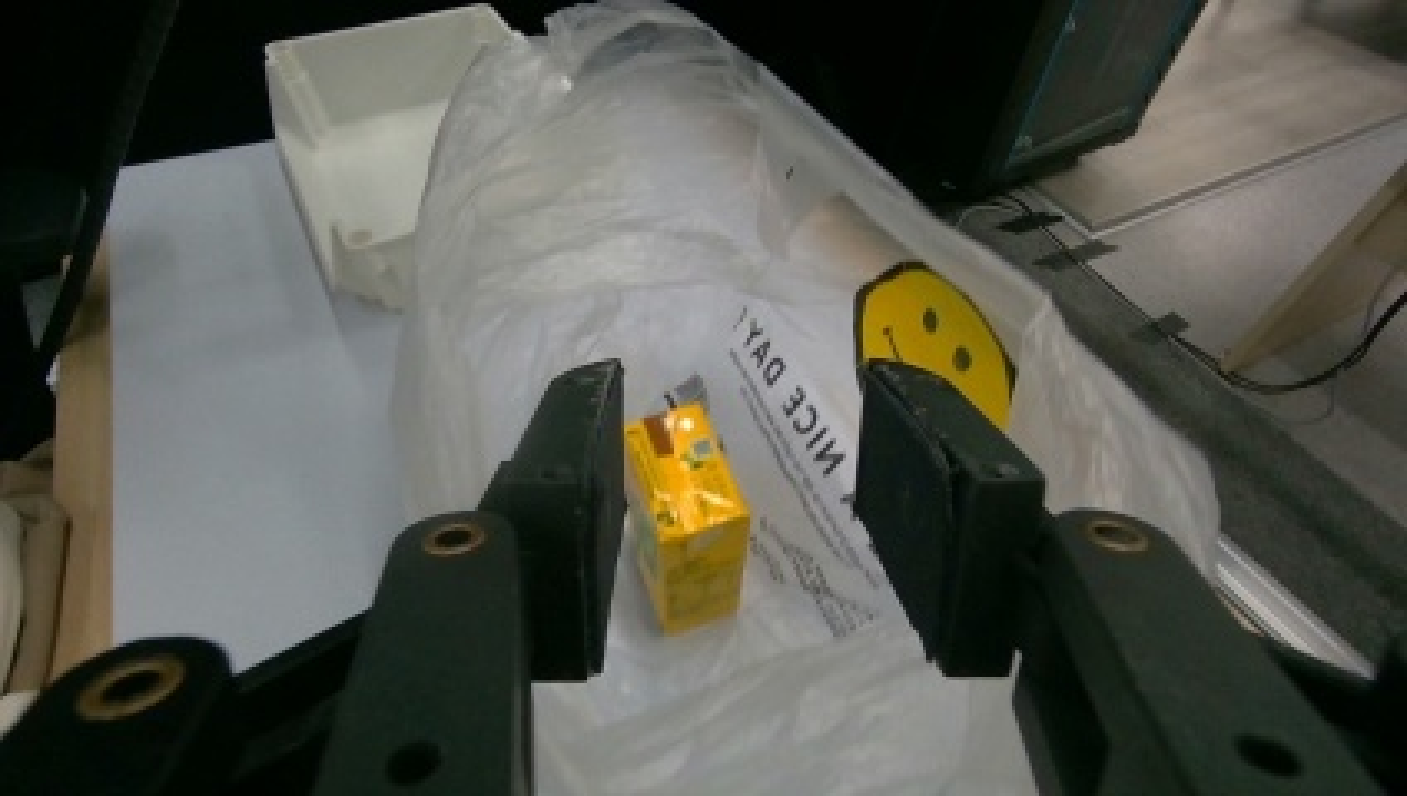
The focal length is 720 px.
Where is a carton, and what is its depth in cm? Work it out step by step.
Position in the image: (685, 525)
Opposite edges: (647, 517), (746, 505)
Span in pixels = √((746 − 647)² + (517 − 505)²) = 100 px
True span ≈ 4.1 cm
Distance from the camera = focal length × true span ÷ span in pixels = 720 × 4.1 ÷ 100 = 29.5 cm
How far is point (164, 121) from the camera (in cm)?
70.2
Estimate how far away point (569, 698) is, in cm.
35.5
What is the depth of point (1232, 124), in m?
2.089
